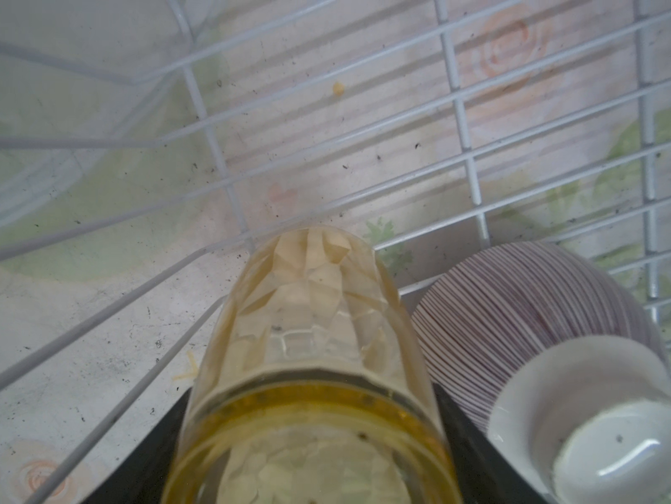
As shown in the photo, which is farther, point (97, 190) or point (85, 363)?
point (85, 363)

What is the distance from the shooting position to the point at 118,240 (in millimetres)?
150

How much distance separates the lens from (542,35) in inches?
5.79

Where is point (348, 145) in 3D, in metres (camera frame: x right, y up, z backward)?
(0.006, 0.054, -0.151)

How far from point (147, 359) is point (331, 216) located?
14.2 cm

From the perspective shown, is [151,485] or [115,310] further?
[115,310]

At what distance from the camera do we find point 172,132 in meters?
0.140

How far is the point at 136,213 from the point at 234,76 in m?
0.086

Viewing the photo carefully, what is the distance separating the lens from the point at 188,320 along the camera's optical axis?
0.546ft

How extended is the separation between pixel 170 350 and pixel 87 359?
0.052 m

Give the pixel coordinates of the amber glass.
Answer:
(313, 305)

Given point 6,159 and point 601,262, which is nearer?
point 6,159

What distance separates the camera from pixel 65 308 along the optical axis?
0.515ft

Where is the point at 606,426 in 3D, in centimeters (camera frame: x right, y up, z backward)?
(8.6, -5.2, -10.0)

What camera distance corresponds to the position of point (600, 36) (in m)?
0.135

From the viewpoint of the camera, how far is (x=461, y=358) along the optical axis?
0.123 m

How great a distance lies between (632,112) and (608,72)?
2.5 centimetres

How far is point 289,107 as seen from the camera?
0.468 ft
